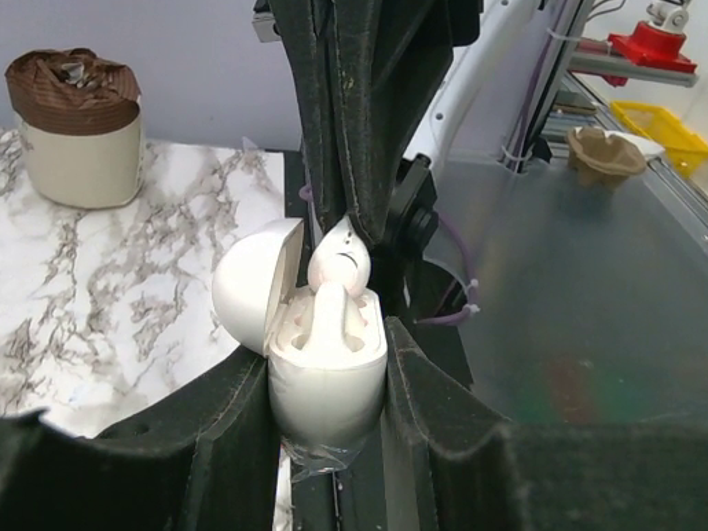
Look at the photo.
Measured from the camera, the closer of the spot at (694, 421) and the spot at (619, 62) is the spot at (694, 421).
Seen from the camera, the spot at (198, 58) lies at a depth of 25.3 inches.
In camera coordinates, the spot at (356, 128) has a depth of 5.1 inches.
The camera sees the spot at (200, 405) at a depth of 3.4 inches.
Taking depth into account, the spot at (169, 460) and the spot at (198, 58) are 26.2 inches apart.
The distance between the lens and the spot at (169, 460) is 2.2 inches.
